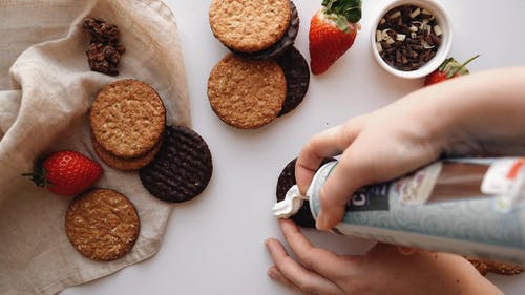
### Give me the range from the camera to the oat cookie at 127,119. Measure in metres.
It's 0.658m away.

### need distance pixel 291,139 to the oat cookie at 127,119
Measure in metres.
0.149m

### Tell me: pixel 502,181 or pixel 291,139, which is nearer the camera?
Pretty sure it's pixel 502,181.

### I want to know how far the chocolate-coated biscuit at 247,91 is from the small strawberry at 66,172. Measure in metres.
Looks like 0.174m.

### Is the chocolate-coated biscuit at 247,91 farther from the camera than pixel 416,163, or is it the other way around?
It's the chocolate-coated biscuit at 247,91.

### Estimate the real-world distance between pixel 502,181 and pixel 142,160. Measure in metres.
Roughly 0.336m in a straight line.

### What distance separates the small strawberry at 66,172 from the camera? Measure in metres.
The small strawberry at 66,172 sits about 0.646m away.

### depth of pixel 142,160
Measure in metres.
Somewhere near 0.665m.

